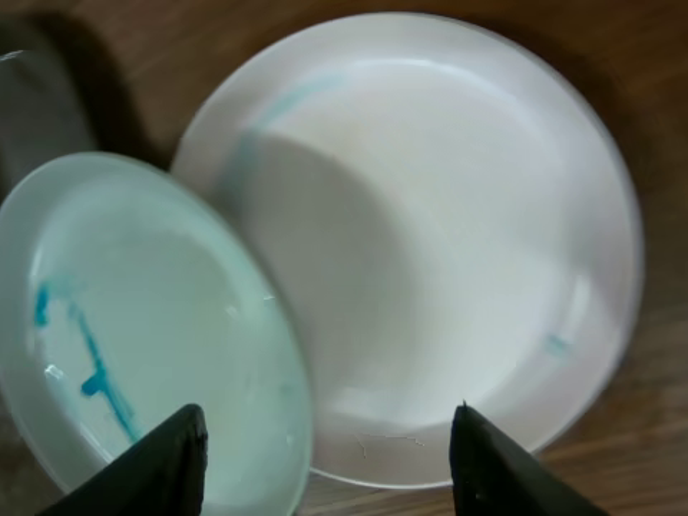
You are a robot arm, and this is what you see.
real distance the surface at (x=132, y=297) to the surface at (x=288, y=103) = 5 inches
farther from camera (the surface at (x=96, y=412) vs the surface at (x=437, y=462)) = the surface at (x=96, y=412)
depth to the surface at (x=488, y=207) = 7 inches
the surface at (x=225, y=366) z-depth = 9 inches
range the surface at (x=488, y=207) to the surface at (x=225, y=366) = 5 inches
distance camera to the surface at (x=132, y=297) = 9 inches
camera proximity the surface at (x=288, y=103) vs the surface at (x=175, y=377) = the surface at (x=288, y=103)
